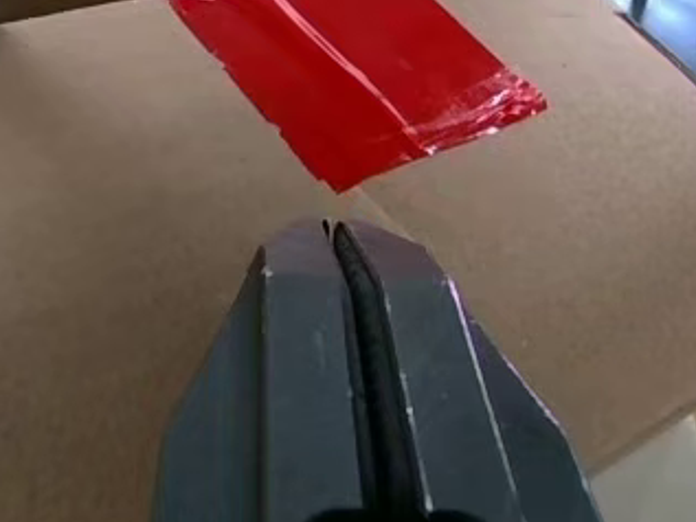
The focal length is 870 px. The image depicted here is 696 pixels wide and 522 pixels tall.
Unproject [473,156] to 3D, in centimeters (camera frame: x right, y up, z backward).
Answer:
(1.9, 1.6, -13.6)

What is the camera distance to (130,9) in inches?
5.36

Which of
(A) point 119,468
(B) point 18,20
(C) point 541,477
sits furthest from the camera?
(B) point 18,20

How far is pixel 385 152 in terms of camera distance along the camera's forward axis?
0.13 m

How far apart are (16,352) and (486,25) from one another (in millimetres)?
102

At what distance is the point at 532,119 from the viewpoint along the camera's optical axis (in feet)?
0.48

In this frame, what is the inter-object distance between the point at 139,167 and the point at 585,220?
0.07 meters

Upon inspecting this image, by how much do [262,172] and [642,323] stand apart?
5.7 centimetres

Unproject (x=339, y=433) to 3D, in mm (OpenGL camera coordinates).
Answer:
(-1, -12, -63)

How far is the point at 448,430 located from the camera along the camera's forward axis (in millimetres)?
65

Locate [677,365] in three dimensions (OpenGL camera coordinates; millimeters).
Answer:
(44, -14, -121)

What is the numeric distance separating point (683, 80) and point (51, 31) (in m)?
0.11

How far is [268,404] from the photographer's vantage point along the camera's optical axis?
63 mm

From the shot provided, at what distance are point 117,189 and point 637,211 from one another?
0.08m

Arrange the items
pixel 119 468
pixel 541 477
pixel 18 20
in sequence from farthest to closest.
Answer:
pixel 18 20, pixel 119 468, pixel 541 477

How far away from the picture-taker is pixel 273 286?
0.238ft

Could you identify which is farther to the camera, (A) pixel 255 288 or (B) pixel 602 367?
(B) pixel 602 367

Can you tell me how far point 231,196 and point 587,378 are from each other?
0.05 m

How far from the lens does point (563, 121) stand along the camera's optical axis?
0.15m

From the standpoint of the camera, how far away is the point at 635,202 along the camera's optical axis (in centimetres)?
13.9

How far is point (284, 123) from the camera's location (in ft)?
0.42

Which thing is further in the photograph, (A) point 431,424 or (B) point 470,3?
(B) point 470,3

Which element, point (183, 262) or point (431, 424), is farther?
point (183, 262)
